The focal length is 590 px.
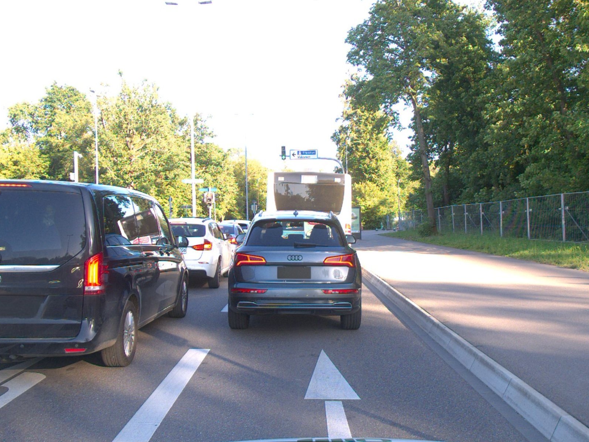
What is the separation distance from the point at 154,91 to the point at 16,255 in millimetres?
62346

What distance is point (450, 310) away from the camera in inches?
352

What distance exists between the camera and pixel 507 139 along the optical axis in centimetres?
3528

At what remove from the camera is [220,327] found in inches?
339

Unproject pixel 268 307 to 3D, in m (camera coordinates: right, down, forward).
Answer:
(-0.33, 1.06, 7.64)

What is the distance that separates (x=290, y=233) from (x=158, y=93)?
2357 inches

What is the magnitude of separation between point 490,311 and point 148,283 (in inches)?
193

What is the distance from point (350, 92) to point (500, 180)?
1364 cm

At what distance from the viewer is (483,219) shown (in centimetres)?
3330

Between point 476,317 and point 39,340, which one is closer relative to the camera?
point 39,340

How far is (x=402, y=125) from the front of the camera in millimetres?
43589

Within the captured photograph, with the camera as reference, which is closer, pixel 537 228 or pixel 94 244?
pixel 94 244

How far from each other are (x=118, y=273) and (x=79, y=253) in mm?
551

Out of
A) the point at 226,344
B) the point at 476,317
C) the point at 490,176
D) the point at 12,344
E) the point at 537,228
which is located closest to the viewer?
the point at 12,344

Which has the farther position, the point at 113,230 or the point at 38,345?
the point at 113,230

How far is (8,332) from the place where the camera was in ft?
17.6

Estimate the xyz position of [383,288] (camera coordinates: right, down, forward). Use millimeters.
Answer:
(1992, 1449, 13269)

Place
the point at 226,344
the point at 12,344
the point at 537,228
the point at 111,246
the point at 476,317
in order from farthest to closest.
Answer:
the point at 537,228 > the point at 476,317 > the point at 226,344 > the point at 111,246 > the point at 12,344

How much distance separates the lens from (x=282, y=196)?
17211 mm

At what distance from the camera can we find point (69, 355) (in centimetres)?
533

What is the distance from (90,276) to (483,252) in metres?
18.7

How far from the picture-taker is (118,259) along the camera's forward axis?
5.93 metres

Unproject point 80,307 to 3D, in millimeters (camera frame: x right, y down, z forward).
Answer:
(-1930, 744, 5437)
